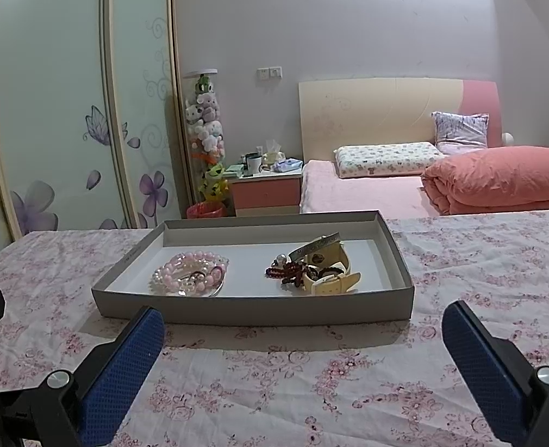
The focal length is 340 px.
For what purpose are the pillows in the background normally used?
They are normally used to support the head and neck of a person who is resting or sleeping.
Tell me if the floral cloth at pixel x=305, y=428 is nearer to the camera than 0.48 meters. Yes or no?
yes
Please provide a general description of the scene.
A shallow grey tray with a white interior rests on a floral-patterned surface and holds pink beaded jewellery and a small cluster of accessories. Behind it is a bedroom with a bed with pink bedding, a bedside table and a tall column of stuffed toys. Pale green panels decorated with purple flowers stand on the left, and two dark gripper fingers with blue inner faces appear at the lower edges.
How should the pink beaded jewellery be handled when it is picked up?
It should be gripped gently and lifted slowly so that the beads are not pulled apart or scattered.
